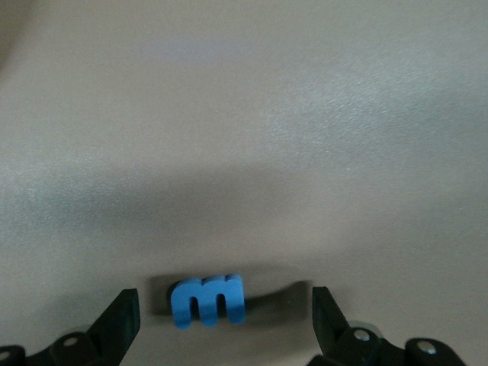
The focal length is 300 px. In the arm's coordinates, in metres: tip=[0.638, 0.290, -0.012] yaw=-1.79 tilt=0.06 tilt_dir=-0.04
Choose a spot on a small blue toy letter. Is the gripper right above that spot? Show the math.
Small blue toy letter: pixel (206, 290)
Where the gripper would land: (226, 291)
Error right in the image ≈ -0.010 m
Error up in the image ≈ 0.006 m
Image right, in the arm's axes = (cos(yaw), sin(yaw)) = (cos(-1.79), sin(-1.79)) = (-0.217, -0.976)
Image up, in the arm's axes = (-sin(yaw), cos(yaw)) = (0.976, -0.217)
Move = error right · image right + error up · image up = -0.010 · (-0.217, -0.976) + 0.006 · (0.976, -0.217) = (0.008, 0.008) m
Target = tip + move = (0.638, 0.290) + (0.008, 0.008) = (0.646, 0.298) m
Length of the move = √(0.008² + 0.008²) = 0.011 m
Lined up (within 0.02 m)? 0.011 < 0.02, so yes
